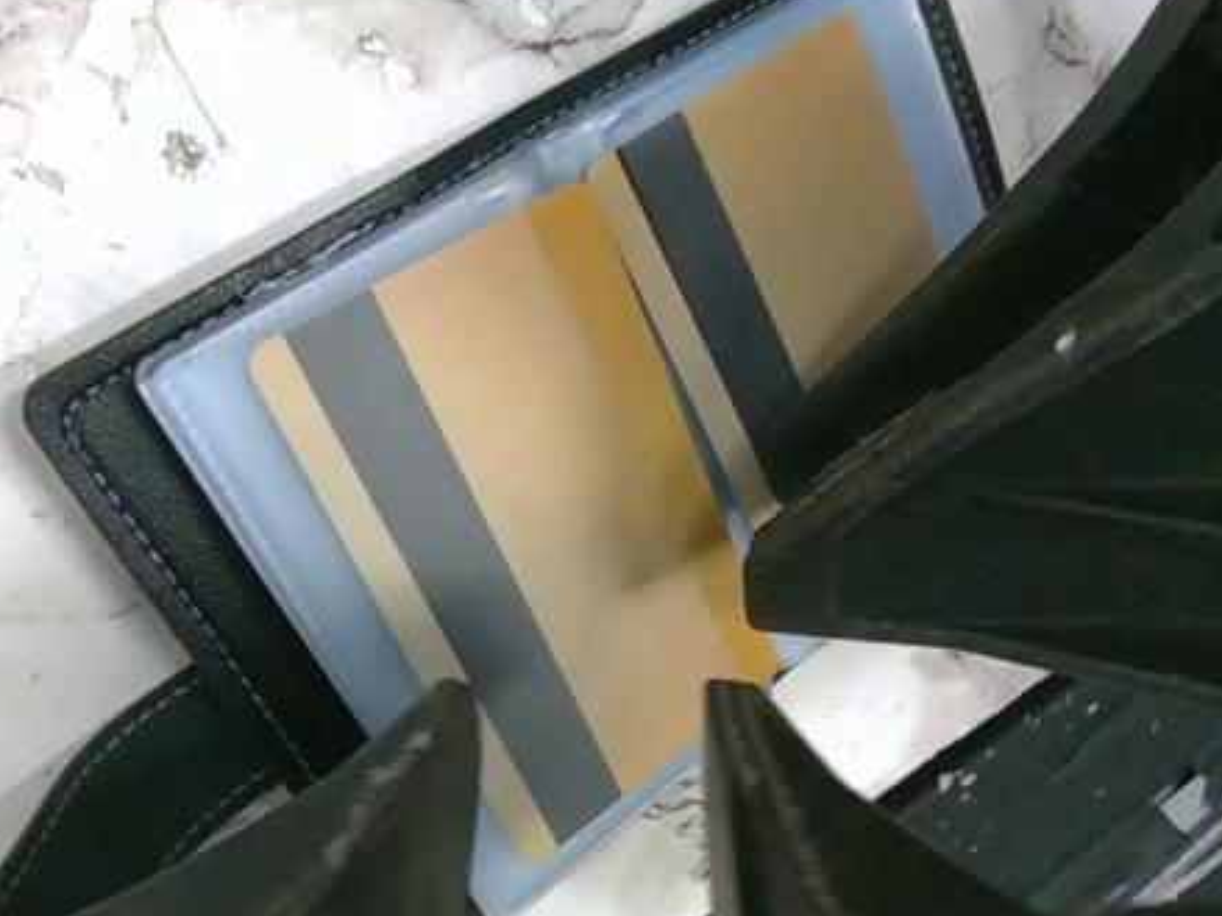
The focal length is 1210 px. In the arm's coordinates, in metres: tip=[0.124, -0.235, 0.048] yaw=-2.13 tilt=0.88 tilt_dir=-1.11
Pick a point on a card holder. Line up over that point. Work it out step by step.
Card holder: pixel (402, 455)
Spot straight below the gripper: (501, 662)
Gap right in the picture ≈ -0.014 m
Gap up in the picture ≈ 0.030 m
Picture right, in the arm's axes = (cos(yaw), sin(yaw)) = (cos(-2.13), sin(-2.13)) = (-0.531, -0.848)
Picture up, in the arm's axes = (-sin(yaw), cos(yaw)) = (0.848, -0.531)
Move = gap right × picture right + gap up × picture up = -0.014 × (-0.531, -0.848) + 0.030 × (0.848, -0.531) = (0.033, -0.004) m
New position = tip + move = (0.124, -0.235) + (0.033, -0.004) = (0.157, -0.239) m
Distance to move = √(0.033² + (-0.004)²) = 0.033 m
Lined up to begin with (within 0.02 m)? 0.033 ≥ 0.02, so no
